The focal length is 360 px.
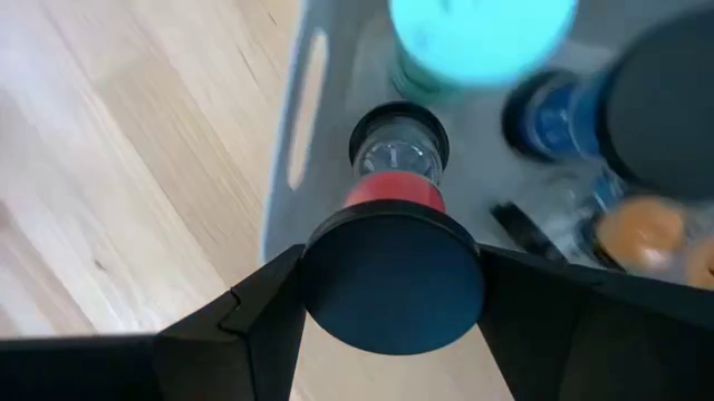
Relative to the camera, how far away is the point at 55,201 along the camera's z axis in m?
0.218

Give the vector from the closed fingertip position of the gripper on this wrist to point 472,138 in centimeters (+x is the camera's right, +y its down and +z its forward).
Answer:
(4.9, -4.9, 7.6)

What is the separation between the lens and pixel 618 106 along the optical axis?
0.276ft

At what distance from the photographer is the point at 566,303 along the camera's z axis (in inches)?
2.48

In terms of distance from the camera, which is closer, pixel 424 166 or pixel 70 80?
pixel 424 166

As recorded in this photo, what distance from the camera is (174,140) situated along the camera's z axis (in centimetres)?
20.4

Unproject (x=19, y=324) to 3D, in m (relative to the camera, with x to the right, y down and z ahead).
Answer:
(-0.221, 0.083, 0.236)

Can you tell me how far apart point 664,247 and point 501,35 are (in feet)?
0.420

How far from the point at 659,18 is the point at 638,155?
13.5 centimetres

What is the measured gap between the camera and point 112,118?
0.672ft

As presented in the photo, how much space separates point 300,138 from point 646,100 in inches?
5.88

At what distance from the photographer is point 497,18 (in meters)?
0.084

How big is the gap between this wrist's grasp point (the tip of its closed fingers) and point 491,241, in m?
0.104

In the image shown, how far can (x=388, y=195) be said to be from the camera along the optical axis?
0.092 metres

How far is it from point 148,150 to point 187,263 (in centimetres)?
6.9

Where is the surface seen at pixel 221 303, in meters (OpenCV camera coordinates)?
(-0.025, 0.020, 0.068)

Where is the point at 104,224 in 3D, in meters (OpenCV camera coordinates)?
(-0.152, 0.016, 0.217)

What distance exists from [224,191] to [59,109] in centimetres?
10.7

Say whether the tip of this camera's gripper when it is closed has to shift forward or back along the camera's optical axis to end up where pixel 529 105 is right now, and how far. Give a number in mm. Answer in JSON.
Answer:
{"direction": "forward", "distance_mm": 46}

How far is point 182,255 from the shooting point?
0.216 metres

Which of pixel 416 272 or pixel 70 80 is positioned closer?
pixel 416 272

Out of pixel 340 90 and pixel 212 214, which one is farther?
pixel 212 214

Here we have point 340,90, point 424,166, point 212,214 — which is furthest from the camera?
point 212,214

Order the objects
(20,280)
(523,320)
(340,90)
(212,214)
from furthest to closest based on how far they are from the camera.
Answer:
1. (20,280)
2. (212,214)
3. (340,90)
4. (523,320)

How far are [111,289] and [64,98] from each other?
116mm

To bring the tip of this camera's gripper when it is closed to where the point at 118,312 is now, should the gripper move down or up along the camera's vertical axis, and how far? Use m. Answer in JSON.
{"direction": "down", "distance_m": 0.054}

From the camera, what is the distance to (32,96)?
8.15 inches
